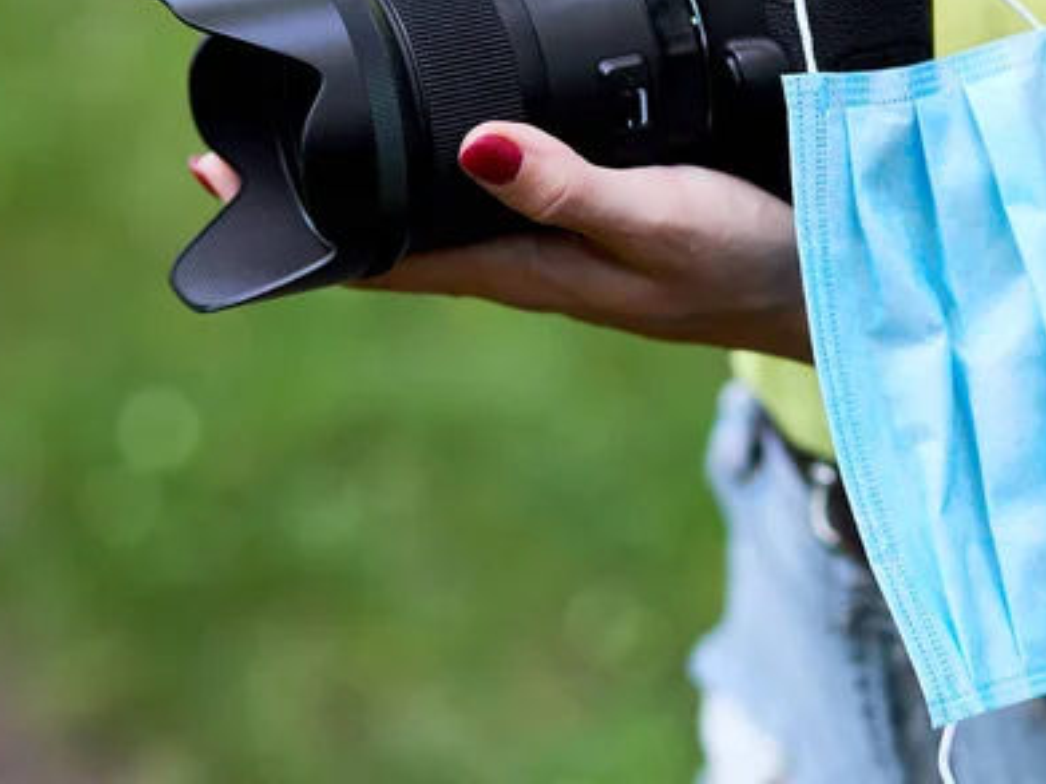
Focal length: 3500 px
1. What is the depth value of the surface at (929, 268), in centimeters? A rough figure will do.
91 centimeters.
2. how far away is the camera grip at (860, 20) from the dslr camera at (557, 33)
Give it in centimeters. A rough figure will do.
9 centimeters.
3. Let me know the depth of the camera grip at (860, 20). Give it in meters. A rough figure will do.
0.91 meters.
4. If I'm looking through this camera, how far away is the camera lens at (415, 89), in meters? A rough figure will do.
0.92 meters.
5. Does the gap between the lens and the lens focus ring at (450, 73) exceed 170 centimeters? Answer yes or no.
No.
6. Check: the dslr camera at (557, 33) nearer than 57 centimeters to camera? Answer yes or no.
No.
